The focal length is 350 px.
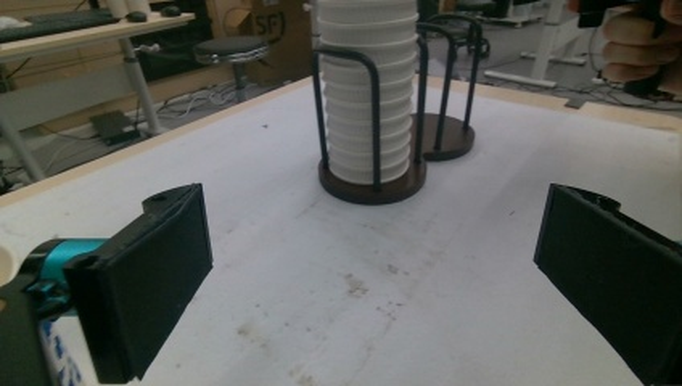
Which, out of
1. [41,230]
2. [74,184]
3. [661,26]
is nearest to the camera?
[661,26]

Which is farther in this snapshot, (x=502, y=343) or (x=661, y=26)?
(x=661, y=26)

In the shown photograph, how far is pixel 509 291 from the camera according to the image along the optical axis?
0.751ft

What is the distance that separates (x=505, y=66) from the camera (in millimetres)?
2763

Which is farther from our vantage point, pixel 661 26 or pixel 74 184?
pixel 74 184

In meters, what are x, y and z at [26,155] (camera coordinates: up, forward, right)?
(0.154, 1.412, -1.283)

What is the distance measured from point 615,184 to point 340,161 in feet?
0.850

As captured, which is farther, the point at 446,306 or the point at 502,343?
the point at 446,306

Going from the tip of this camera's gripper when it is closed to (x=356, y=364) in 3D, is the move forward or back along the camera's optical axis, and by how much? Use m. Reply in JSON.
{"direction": "forward", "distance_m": 0.080}

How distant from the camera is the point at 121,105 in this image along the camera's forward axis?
86.99 inches

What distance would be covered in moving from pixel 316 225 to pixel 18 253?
0.242m

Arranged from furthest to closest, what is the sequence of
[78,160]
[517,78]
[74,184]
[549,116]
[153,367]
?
[517,78] > [78,160] > [549,116] > [74,184] > [153,367]

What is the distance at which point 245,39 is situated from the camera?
60.56 inches

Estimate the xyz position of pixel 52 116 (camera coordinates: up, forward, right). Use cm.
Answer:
(33.8, 153.1, -127.8)

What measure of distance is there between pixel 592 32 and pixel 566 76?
47.6cm

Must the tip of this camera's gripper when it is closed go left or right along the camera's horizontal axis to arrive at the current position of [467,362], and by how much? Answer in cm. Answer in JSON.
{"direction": "right", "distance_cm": 6.0}

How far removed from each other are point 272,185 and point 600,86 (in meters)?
2.834

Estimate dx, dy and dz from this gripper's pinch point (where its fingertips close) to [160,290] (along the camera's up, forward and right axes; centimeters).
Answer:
(-1.1, -4.6, -4.5)

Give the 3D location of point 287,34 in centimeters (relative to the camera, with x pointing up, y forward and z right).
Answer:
(114.6, 251.8, -39.2)

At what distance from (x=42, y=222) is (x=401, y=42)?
0.349 metres

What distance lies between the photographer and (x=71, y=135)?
2042mm

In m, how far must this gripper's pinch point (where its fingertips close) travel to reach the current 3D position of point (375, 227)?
0.177

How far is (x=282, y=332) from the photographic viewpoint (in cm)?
21.2

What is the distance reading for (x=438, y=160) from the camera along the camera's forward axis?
14.60 inches

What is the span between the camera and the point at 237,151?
1.347ft

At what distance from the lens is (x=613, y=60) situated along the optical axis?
291 millimetres

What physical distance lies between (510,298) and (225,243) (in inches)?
8.32
